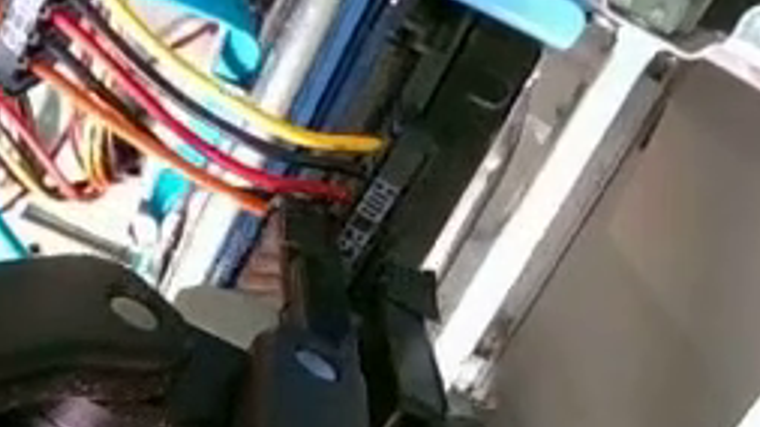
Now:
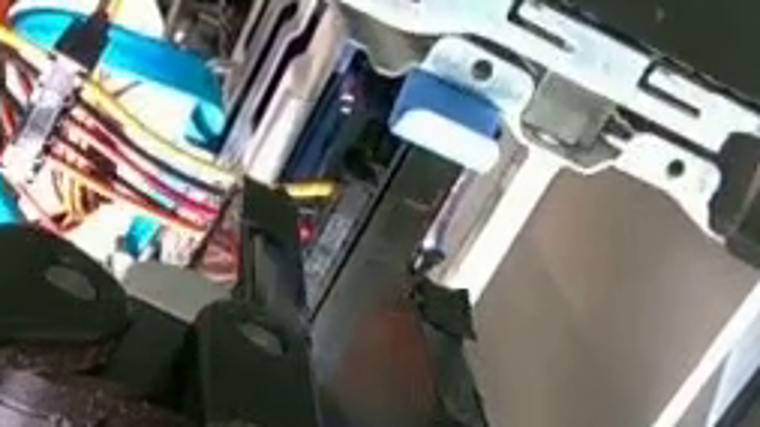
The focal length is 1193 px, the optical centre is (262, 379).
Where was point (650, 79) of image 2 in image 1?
out of view
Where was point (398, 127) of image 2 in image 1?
out of view
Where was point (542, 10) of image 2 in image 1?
out of view
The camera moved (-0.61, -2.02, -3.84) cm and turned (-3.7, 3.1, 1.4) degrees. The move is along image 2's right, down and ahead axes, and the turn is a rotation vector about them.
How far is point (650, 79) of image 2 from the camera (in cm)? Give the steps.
Same point in image 1: out of view, so can't triangulate
Depth ≈ 17.7 cm
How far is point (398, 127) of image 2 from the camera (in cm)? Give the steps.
Same point in image 1: out of view, so can't triangulate
Depth ≈ 18.7 cm
